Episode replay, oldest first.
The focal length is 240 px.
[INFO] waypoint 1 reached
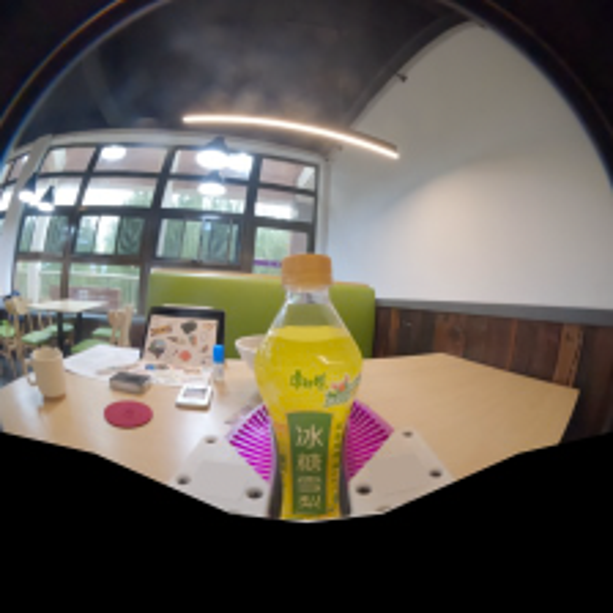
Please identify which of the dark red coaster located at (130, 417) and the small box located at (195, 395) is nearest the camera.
The dark red coaster.
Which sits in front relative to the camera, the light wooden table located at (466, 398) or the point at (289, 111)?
The light wooden table located at (466, 398).
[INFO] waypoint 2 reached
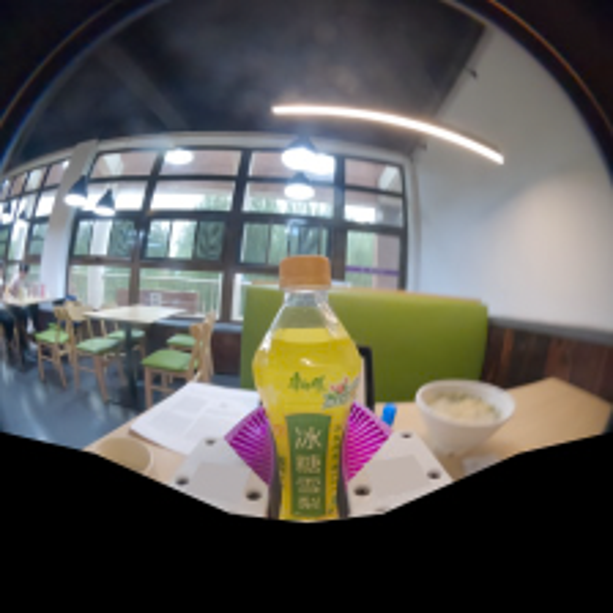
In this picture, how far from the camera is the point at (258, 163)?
9.1 feet.
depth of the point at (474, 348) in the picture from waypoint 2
3.6 feet.
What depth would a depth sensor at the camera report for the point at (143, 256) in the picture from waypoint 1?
8.1 feet.
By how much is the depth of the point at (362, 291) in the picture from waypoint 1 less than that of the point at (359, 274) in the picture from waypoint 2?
5.0 feet.
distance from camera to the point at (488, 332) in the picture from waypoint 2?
3.7 feet.
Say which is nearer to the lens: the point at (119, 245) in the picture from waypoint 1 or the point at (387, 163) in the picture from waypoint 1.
The point at (387, 163) in the picture from waypoint 1.
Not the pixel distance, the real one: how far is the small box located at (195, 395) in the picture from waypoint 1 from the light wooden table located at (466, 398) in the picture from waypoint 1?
1.9 feet.
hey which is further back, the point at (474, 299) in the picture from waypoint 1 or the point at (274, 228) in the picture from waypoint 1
The point at (274, 228) in the picture from waypoint 1.
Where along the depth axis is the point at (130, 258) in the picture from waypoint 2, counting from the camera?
8.3 feet.
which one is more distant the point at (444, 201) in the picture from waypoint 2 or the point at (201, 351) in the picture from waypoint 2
The point at (444, 201) in the picture from waypoint 2.
